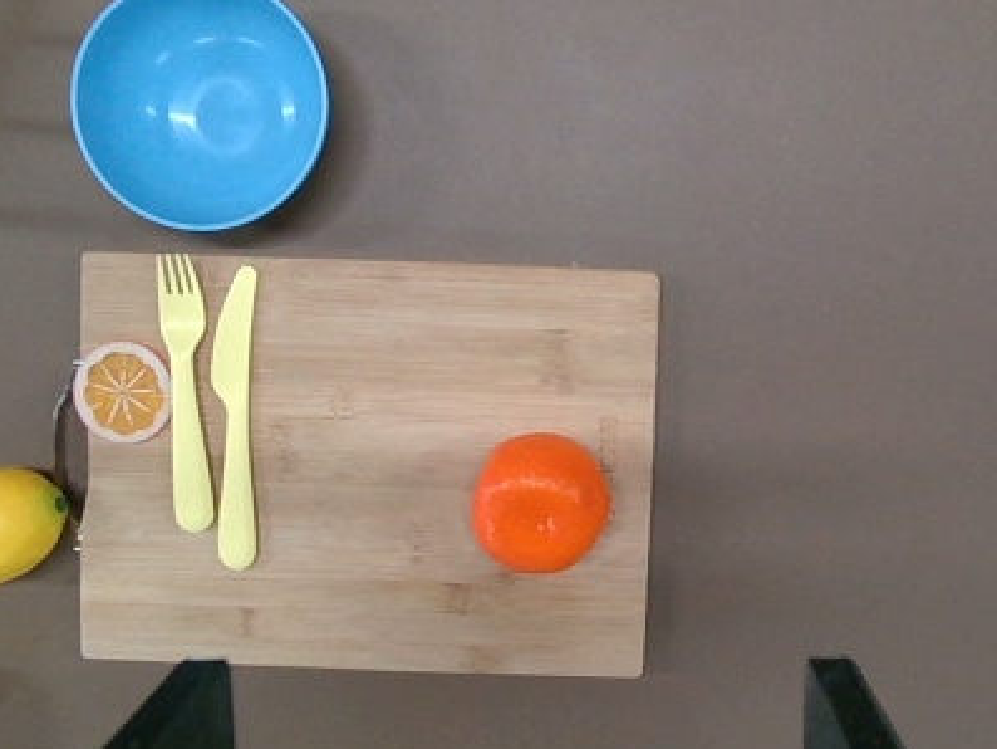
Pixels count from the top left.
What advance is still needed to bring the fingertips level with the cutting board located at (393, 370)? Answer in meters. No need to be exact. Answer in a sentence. The fingertips would draw level with the cutting board located at (393, 370) after a forward move of 0.39 m.
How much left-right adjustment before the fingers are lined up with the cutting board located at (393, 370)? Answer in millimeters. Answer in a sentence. To be in line with the cutting board located at (393, 370), the fingertips should slide 99 mm to the left.
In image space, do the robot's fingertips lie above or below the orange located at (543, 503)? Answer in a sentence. The robot's fingertips appear below the orange located at (543, 503) in the image.
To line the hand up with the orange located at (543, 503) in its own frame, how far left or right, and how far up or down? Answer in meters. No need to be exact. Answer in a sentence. Aligning the claw with the orange located at (543, 503) in the gripper's own frame takes 0.01 m to the left and 0.06 m down.
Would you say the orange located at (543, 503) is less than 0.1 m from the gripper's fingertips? No
